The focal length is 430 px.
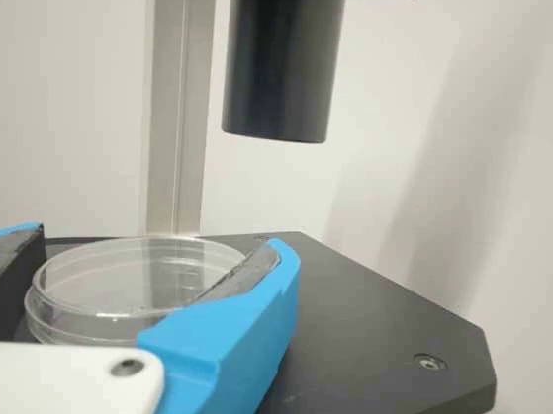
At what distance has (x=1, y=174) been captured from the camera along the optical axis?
2.381ft

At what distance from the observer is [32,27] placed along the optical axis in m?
0.66

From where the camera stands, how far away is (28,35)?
0.66 metres

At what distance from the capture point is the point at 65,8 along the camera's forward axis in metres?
0.65

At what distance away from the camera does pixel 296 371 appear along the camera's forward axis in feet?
0.38

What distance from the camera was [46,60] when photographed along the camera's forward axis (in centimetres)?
67.1

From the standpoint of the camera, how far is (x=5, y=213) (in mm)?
748

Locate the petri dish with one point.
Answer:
[137,285]
